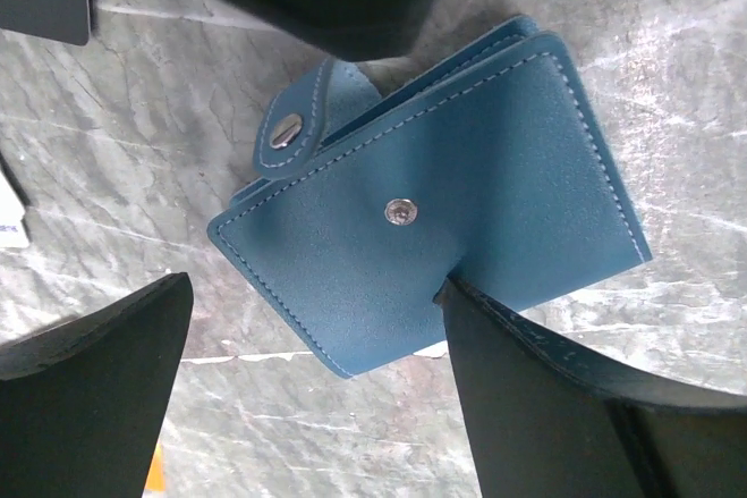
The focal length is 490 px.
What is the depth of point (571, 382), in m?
0.072
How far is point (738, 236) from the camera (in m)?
0.138
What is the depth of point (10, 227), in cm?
18.5
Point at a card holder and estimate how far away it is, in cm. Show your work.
Location: (449, 179)
Edges: (230, 261), (593, 120)
Size in pixels = sqrt((593 - 230)^2 + (261 - 120)^2) = 389 px
Physical size: about 10.3 cm
Depth = focal length * physical size / size in pixels = 490 * 10.3 / 389 = 13.0 cm
